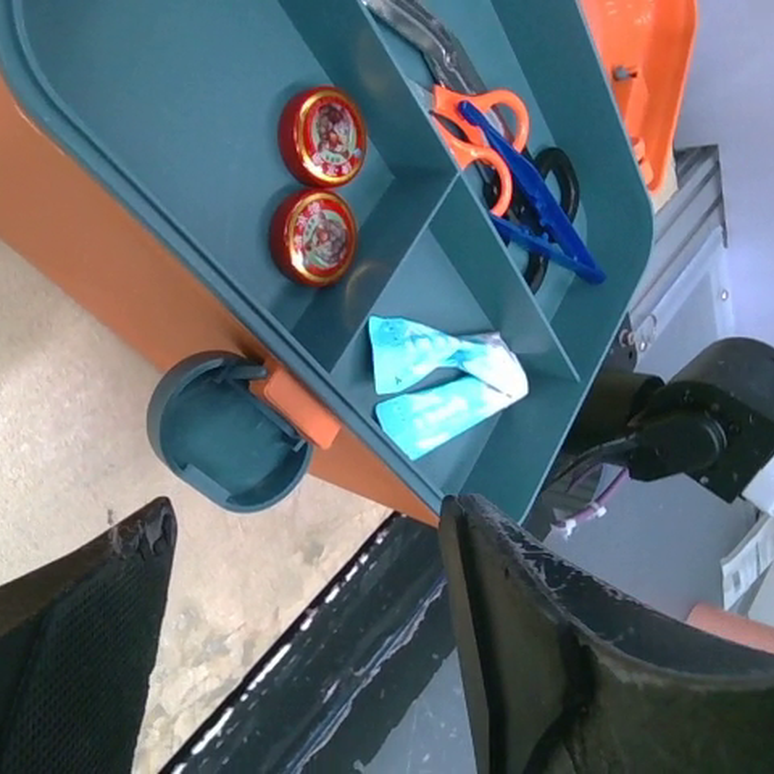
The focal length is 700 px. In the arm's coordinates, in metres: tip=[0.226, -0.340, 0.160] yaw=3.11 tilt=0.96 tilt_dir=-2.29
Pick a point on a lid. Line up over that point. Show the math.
Lid: pixel (221, 439)
Where the gripper would land: (215, 471)
Error right in the picture ≈ 0.001 m
Error up in the picture ≈ 0.009 m
Picture right, in the arm's axes = (cos(yaw), sin(yaw)) = (cos(3.11), sin(3.11)) = (-1.000, 0.032)
Picture up, in the arm's axes = (-sin(yaw), cos(yaw)) = (-0.032, -1.000)
Move = error right * picture right + error up * picture up = 0.001 * (-1.000, 0.032) + 0.009 * (-0.032, -1.000) = (-0.001, -0.009) m
Target = tip + move = (0.226, -0.340) + (-0.001, -0.009) = (0.225, -0.349) m
Distance to move = sqrt((-0.001)^2 + (-0.009)^2) = 0.009 m
Lined up to begin with (within 0.02 m)? 0.009 < 0.02, so yes
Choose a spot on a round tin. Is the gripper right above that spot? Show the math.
Round tin: pixel (321, 129)
Where the gripper would land: (215, 471)
Error right in the picture ≈ 0.029 m
Error up in the picture ≈ 0.088 m
Picture right, in the arm's axes = (cos(yaw), sin(yaw)) = (cos(3.11), sin(3.11)) = (-1.000, 0.032)
Picture up, in the arm's axes = (-sin(yaw), cos(yaw)) = (-0.032, -1.000)
Move = error right * picture right + error up * picture up = 0.029 * (-1.000, 0.032) + 0.088 * (-0.032, -1.000) = (-0.032, -0.087) m
Target = tip + move = (0.226, -0.340) + (-0.032, -0.087) = (0.194, -0.427) m
Distance to move = sqrt((-0.032)^2 + (-0.087)^2) = 0.093 m
Lined up (within 0.02 m)? 0.093 >= 0.02, so no
